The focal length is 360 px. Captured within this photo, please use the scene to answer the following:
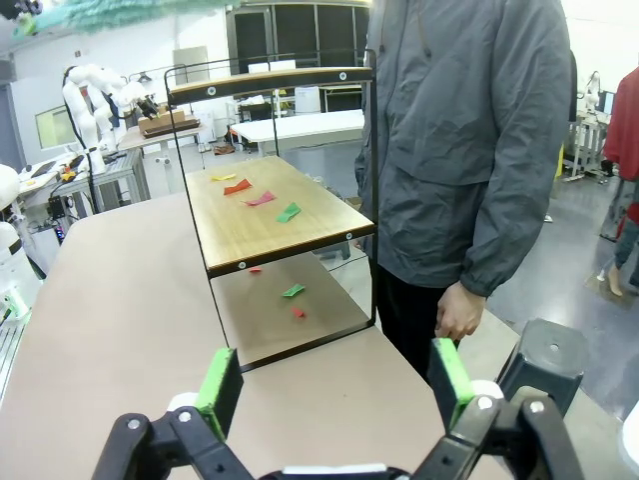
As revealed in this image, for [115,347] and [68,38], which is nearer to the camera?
[115,347]

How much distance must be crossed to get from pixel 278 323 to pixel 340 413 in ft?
0.614

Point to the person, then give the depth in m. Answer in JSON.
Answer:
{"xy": [470, 129], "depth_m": 0.454}

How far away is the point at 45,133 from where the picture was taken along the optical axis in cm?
238.0

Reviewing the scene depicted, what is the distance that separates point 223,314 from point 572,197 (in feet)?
12.025

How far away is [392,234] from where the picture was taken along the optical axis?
2.006 feet

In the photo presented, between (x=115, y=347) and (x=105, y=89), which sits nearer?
(x=115, y=347)

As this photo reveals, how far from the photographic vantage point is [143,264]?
703 millimetres

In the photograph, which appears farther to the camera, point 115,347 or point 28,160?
point 28,160

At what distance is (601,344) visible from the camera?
4.414 feet

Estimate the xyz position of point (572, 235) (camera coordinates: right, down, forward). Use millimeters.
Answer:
(1966, -100, 2330)

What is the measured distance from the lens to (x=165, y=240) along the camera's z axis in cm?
79.4

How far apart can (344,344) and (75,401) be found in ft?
1.299

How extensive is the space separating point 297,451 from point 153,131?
2364mm

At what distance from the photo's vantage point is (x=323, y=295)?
23.15 inches

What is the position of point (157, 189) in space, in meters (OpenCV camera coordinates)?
(-1.611, -0.580, 3.287)

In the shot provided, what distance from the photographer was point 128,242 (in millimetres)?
802

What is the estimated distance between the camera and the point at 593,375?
1199mm
